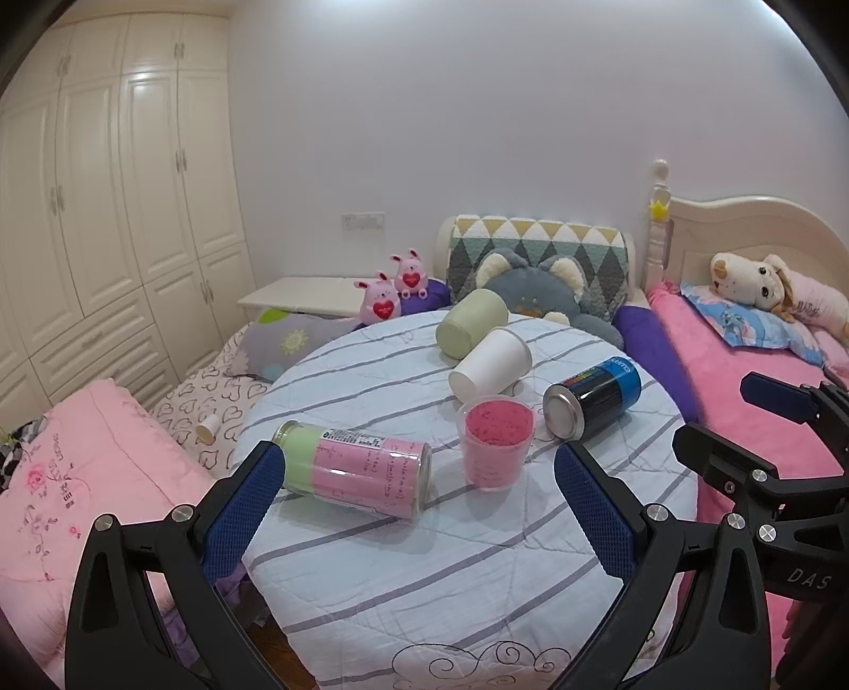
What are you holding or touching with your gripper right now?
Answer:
My gripper is open and doesn't appear to be holding anything.
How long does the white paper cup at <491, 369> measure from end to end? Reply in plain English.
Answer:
10.5 cm end to end.
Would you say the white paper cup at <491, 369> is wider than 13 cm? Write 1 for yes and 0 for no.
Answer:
0
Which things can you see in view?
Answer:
I can see cups, cans, a cloth-covered table, soft toys, pillows, beds, a wardrobe and black gripper parts.
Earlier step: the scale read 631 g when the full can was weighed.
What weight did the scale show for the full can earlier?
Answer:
The scale showed 631 g.
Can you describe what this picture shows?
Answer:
It shows a bedroom with a round cloth-covered table holding several cups and cans, seen past a black gripper, with beds, soft toys and a cream wardrobe around it.
